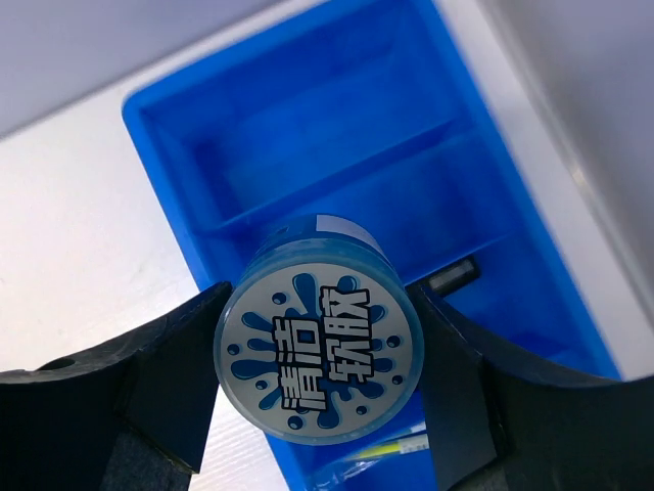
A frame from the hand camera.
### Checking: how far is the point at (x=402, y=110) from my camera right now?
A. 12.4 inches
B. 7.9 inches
A

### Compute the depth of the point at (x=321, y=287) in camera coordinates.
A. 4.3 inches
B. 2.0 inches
A

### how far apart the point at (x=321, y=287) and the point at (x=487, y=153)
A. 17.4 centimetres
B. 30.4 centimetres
A

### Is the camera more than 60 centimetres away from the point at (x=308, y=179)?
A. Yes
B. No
B

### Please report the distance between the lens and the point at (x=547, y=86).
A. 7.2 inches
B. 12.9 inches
B

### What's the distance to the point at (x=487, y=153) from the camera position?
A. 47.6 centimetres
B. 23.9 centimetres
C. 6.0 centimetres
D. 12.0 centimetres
B

